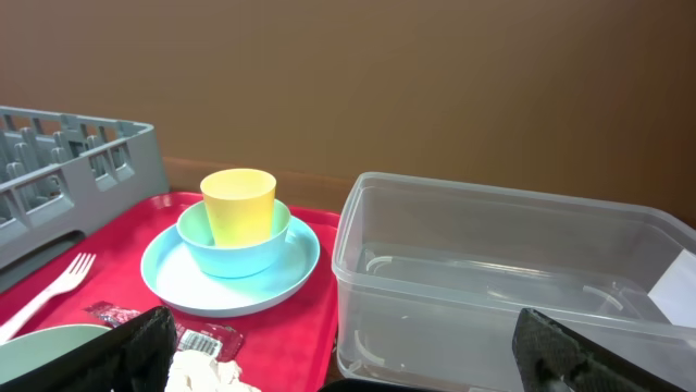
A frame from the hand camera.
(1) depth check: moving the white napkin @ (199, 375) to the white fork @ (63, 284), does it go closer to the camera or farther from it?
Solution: Farther.
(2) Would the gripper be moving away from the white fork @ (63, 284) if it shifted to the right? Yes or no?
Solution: Yes.
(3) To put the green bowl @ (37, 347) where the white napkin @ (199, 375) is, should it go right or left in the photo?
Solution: Right.
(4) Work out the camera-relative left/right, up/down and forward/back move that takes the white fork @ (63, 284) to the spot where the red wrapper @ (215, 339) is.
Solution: Right: 165 mm / down: 33 mm / back: 46 mm.
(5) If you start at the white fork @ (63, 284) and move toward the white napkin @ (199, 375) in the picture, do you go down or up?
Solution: Down.
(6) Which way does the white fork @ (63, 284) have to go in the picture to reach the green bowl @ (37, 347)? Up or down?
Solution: Down.
